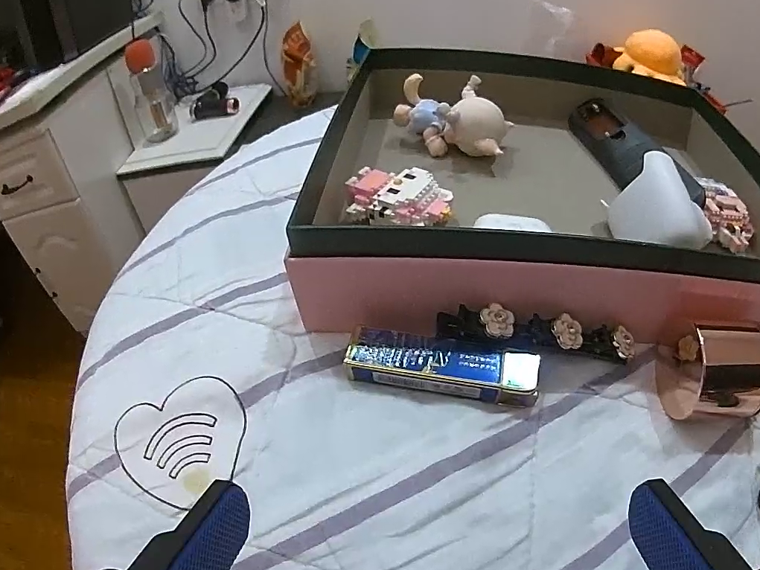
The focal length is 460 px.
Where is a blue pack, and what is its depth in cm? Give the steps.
Location: (441, 368)
Opposite edges: (345, 351), (538, 382)
Size in the image = √((538 − 345)² + (382 − 351)²) = 195 px
True size ≈ 7.9 cm
Depth = focal length × true size ÷ size in the image = 460 × 7.9 ÷ 195 = 18.6 cm
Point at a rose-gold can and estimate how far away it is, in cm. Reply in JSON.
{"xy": [726, 374], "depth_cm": 15.9}
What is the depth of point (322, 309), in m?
0.195
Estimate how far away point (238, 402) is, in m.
0.180
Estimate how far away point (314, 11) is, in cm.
87.9
